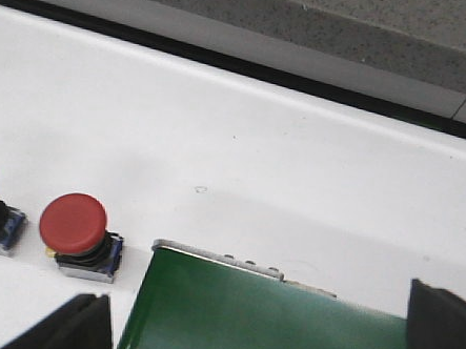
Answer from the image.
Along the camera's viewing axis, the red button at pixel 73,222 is 30.3 centimetres out.
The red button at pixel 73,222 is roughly 3.6 centimetres across.
